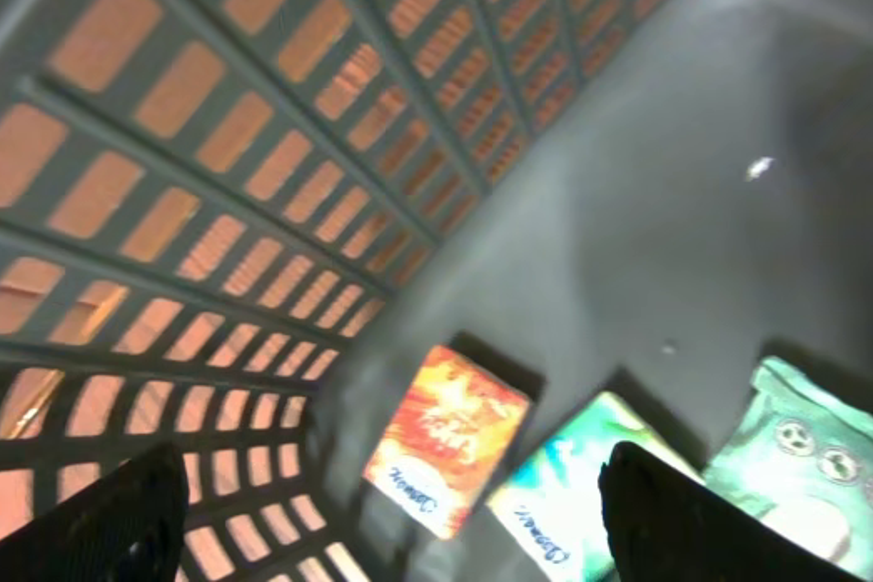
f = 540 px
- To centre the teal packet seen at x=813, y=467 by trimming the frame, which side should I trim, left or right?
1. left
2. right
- 1
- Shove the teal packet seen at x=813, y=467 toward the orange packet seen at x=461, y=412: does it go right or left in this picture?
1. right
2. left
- 2
